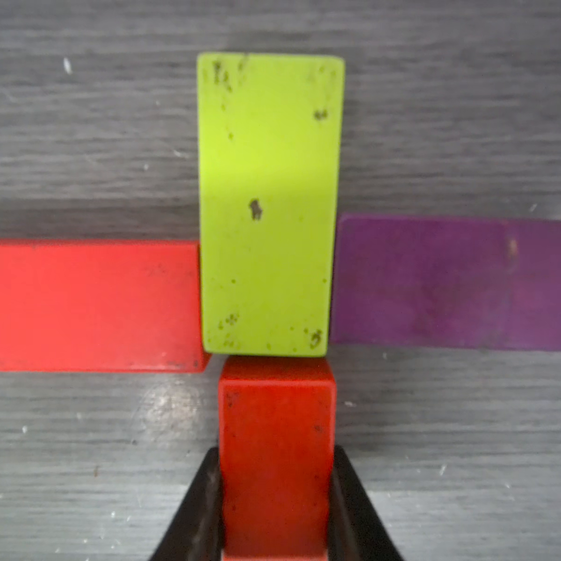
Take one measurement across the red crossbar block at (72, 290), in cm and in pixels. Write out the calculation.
Real size ≈ 3.0 cm
Edges: (72, 371), (73, 241)
Size in pixels = √((73 - 72)² + (371 - 241)²) = 130 px
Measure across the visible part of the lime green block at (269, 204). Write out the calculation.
Real size ≈ 2.9 cm
Edges: (200, 202), (336, 207)
Size in pixels = √((336 - 200)² + (207 - 202)²) = 136 px
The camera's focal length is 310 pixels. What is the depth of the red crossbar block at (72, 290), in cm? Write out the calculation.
Distance from the camera = focal length × real size / size in pixels = 310 × 3.0 / 130 = 7.2 cm
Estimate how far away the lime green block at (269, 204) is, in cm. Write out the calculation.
Distance from the camera = focal length × real size / size in pixels = 310 × 2.9 / 136 = 6.6 cm
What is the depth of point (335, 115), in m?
0.063
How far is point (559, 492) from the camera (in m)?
0.095
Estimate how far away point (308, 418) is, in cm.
7.6
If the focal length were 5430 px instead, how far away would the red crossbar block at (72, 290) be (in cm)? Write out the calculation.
Distance from the camera = focal length × real size / size in pixels = 5430 × 3.0 / 130 = 125.3 cm
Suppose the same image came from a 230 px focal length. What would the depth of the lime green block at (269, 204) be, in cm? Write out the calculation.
Distance from the camera = focal length × real size / size in pixels = 230 × 2.9 / 136 = 4.9 cm
